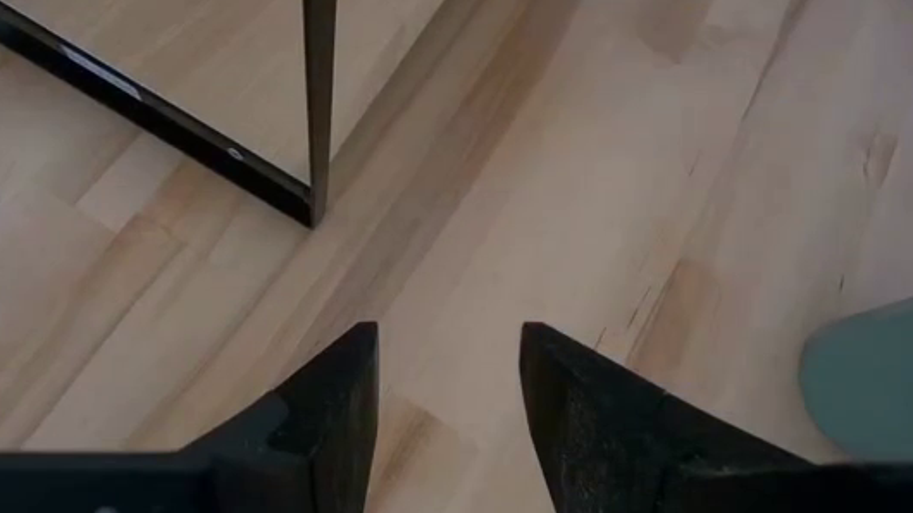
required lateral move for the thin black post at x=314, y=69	left
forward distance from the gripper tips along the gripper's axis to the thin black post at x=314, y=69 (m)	0.043
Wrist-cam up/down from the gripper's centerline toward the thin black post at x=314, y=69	up
